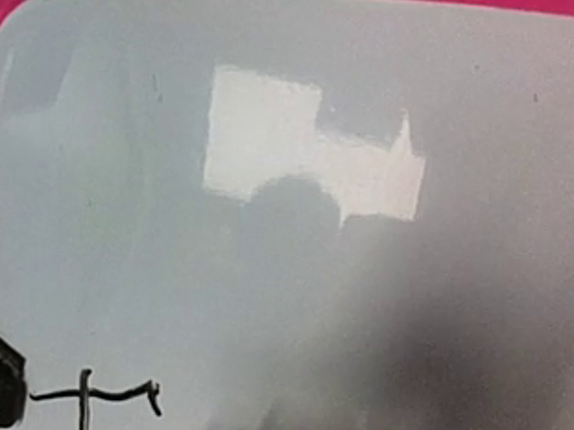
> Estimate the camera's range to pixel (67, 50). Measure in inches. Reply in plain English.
The estimated depth of pixel (67, 50) from the camera is 5.0 in.
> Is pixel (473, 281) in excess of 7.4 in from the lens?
no
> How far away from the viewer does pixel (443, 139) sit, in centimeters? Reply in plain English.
The distance from the camera to pixel (443, 139) is 10.9 cm.
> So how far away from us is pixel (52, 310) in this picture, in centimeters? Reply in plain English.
Relative to the camera, pixel (52, 310) sits at a depth of 14.0 cm.
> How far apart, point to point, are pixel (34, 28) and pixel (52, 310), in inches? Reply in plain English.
The direct distance between pixel (34, 28) and pixel (52, 310) works out to 2.6 in.
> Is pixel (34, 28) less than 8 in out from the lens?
yes
